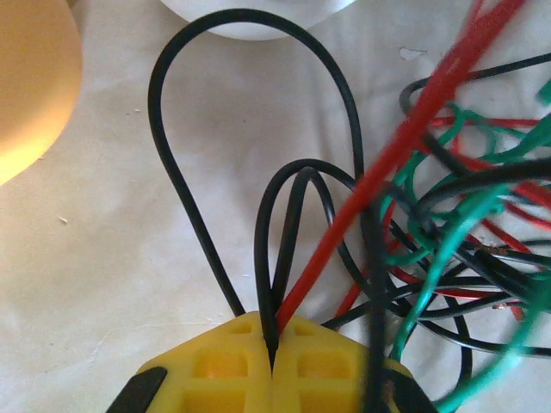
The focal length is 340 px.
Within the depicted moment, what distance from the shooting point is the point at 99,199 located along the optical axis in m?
0.10

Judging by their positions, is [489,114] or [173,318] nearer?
[173,318]

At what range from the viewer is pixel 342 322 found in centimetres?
11.0

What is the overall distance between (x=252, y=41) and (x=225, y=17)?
0.049 feet

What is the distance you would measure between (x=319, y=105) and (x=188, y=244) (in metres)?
0.07

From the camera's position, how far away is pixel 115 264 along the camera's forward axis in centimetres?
10.3

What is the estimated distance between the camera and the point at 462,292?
112 millimetres

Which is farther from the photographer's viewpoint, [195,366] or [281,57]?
[281,57]

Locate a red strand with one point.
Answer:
(405, 142)

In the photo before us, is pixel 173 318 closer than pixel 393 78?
Yes

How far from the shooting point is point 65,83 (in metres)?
0.09

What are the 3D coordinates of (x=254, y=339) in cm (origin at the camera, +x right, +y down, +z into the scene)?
(-0.3, 2.9, 7.6)

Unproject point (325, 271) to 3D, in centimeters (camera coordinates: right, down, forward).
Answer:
(1.9, 2.1, 11.4)

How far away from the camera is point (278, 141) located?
0.12 m

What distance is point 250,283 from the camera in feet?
0.36

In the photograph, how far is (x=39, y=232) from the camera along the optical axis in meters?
0.10

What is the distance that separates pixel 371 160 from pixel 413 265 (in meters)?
0.04

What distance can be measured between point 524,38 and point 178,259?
167 mm
